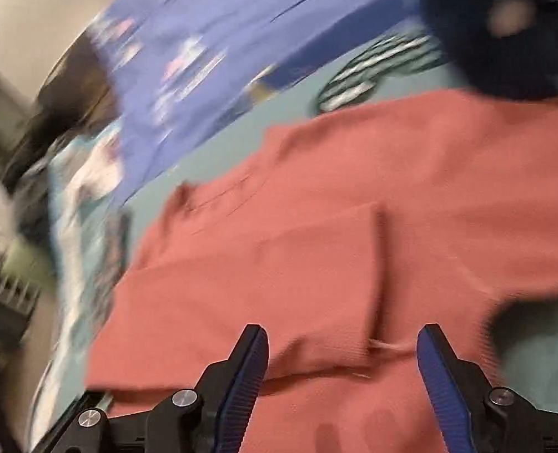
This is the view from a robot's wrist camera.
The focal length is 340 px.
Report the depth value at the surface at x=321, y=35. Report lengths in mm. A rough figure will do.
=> 490 mm
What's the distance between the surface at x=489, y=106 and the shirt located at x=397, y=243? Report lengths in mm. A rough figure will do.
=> 97 mm
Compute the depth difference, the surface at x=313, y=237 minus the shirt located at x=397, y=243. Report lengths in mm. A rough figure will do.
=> 40 mm
